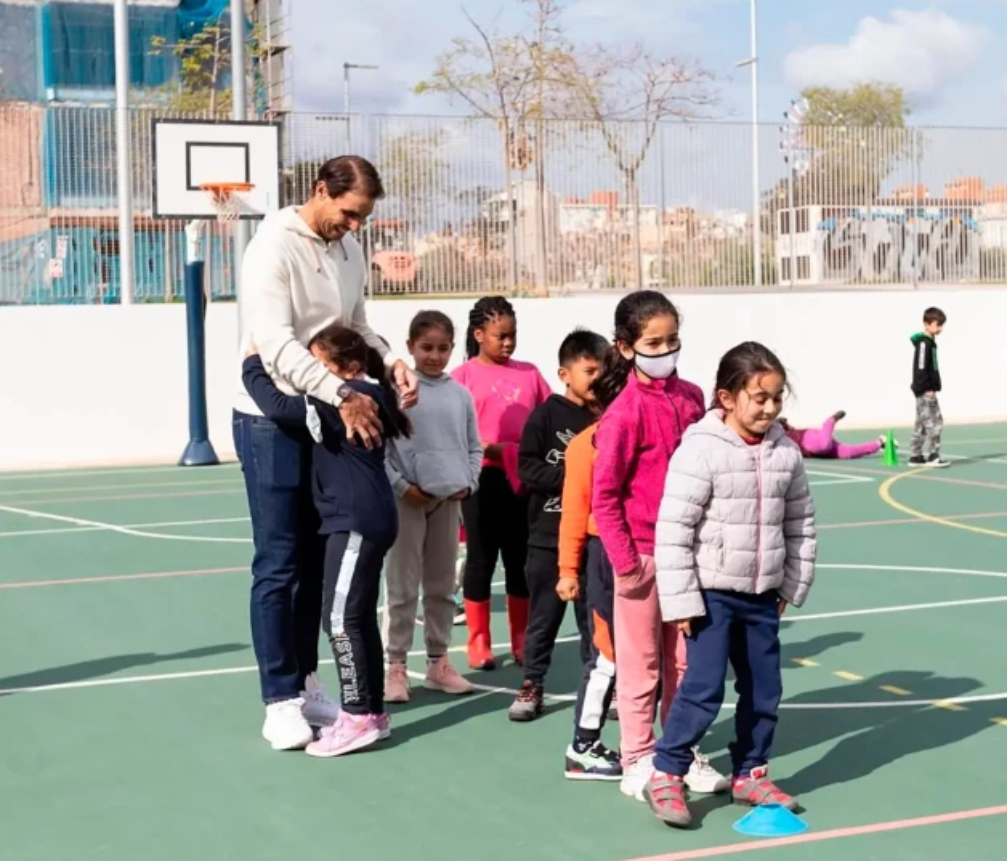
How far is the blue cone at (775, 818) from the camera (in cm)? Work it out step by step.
Edges: (733, 828), (807, 823)
Actual size ≈ 21.8 cm
Apparent size = √((807 - 733)² + (828 - 823)²) = 74 px
Focal length ≈ 1770 px
Depth = focal length × actual size / apparent size = 1770 × 21.8 / 74 = 521.4 cm
